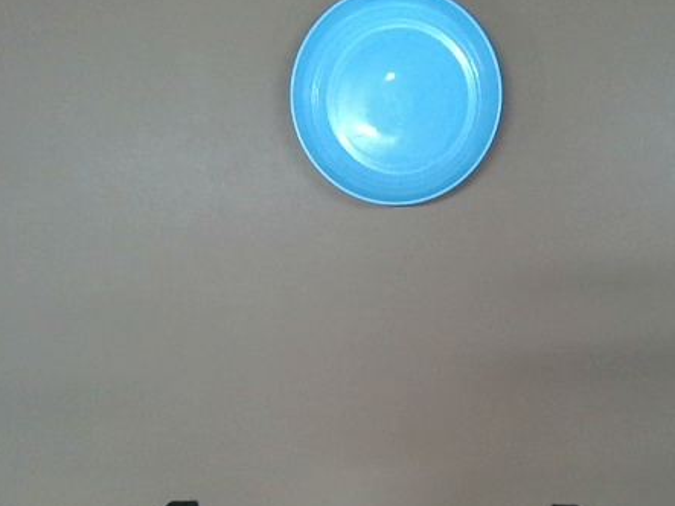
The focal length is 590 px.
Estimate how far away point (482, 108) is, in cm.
56.1
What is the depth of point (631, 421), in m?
0.626
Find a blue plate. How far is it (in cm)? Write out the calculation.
Pixel: (395, 95)
Edge pixels: (319, 17), (473, 171)
Size in the image = sqrt((473 - 319)^2 + (171 - 17)^2) = 218 px
Actual size ≈ 20.2 cm
Distance from the camera = focal length * actual size / size in the image = 590 * 20.2 / 218 = 54.7 cm
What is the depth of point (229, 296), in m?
0.614
